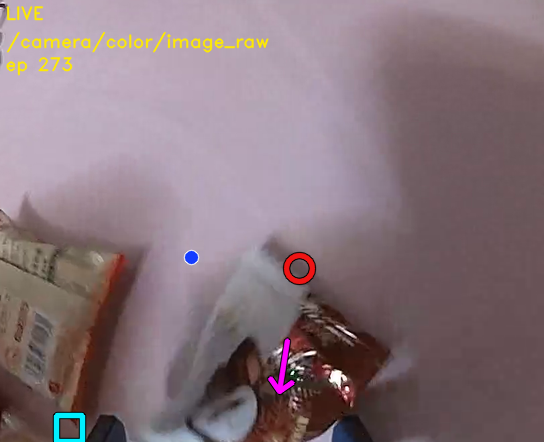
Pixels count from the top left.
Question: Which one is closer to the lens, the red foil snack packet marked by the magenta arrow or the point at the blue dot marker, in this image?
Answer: It's the red foil snack packet marked by the magenta arrow.

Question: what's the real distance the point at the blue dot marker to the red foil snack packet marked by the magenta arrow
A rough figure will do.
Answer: 58 mm or so.

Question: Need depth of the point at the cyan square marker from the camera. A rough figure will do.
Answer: It's about 132 mm away.

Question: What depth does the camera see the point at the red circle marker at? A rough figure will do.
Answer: Somewhere near 132 mm.

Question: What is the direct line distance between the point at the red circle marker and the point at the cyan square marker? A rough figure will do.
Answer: Looks like 110 mm.

